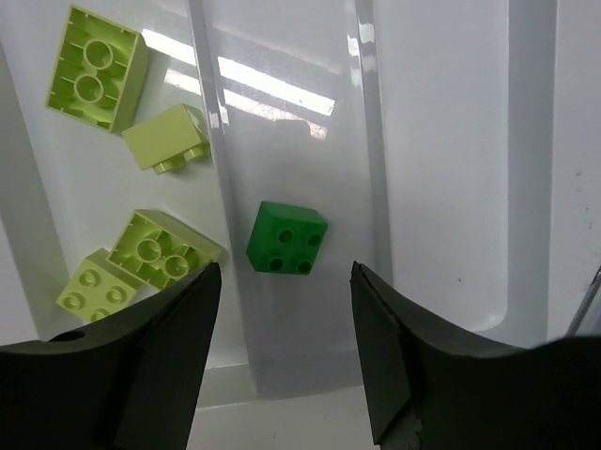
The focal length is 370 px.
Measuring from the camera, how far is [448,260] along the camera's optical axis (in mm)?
219

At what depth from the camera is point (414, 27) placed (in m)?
0.19

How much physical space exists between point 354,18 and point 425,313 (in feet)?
0.52

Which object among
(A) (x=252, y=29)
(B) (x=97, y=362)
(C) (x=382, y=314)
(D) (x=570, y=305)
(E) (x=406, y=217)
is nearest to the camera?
(B) (x=97, y=362)

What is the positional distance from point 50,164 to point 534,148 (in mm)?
254

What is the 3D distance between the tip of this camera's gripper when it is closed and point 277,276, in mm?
68

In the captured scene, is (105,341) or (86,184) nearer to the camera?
(105,341)

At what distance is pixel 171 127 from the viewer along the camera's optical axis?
16.5 cm

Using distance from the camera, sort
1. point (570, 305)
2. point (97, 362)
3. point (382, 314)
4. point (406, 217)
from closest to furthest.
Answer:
point (97, 362), point (382, 314), point (406, 217), point (570, 305)

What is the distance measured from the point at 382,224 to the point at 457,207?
46mm

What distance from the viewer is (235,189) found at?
203 millimetres

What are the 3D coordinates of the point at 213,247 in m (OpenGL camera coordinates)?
(-0.048, -0.009, -0.201)

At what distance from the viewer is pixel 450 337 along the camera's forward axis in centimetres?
7.8

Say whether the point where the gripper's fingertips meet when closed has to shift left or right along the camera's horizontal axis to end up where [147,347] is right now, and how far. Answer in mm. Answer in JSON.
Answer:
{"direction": "left", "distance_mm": 28}

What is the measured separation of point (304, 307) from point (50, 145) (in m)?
0.17

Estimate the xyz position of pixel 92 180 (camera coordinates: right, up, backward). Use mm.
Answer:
(-114, 27, -200)

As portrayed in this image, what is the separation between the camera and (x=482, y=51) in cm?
19.2

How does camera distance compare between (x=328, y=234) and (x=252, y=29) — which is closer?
(x=252, y=29)

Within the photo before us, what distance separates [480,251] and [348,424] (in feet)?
0.47

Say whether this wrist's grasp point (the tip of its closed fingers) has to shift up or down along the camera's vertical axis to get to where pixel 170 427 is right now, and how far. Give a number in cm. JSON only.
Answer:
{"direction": "down", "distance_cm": 3.5}

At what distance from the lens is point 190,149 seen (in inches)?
6.68

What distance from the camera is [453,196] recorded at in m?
0.21

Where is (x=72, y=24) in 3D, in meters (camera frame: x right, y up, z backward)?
(-0.101, 0.091, -0.161)

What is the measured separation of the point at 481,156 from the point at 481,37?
6.1cm

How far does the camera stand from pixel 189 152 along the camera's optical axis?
0.558 feet

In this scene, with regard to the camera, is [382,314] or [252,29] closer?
[382,314]

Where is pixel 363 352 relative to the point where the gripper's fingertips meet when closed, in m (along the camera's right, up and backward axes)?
(0.028, -0.025, 0.025)
